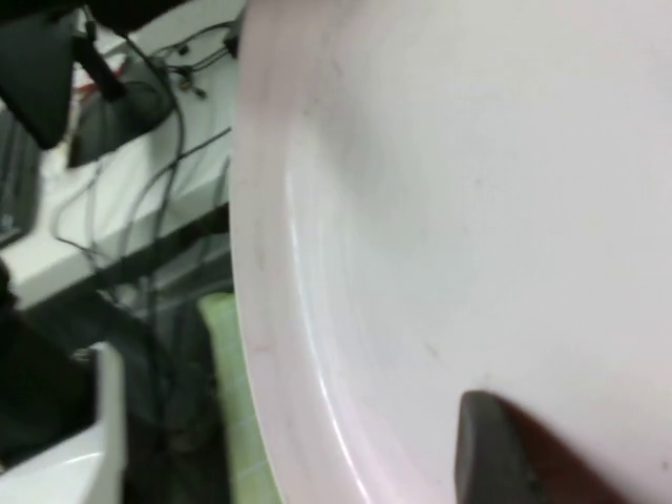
Does the surface at (328, 166) appear deeper in the image than the surface at (240, 420)? Return a boolean. False
how far is the surface at (240, 420) from the surface at (61, 360) in real life 15.1 centimeters
Need depth of the surface at (323, 287) from the camera. 18.1 centimeters
Work out how far the surface at (536, 317) is from the camera's viewpoint. 11.3 centimeters
Which is at less depth: the surface at (61, 360) or the surface at (312, 182)? The surface at (312, 182)
Need depth of the surface at (249, 226) from the camera. 19.2 centimeters
Between the surface at (312, 182) and the surface at (323, 287), how far is it? 3.0 centimeters
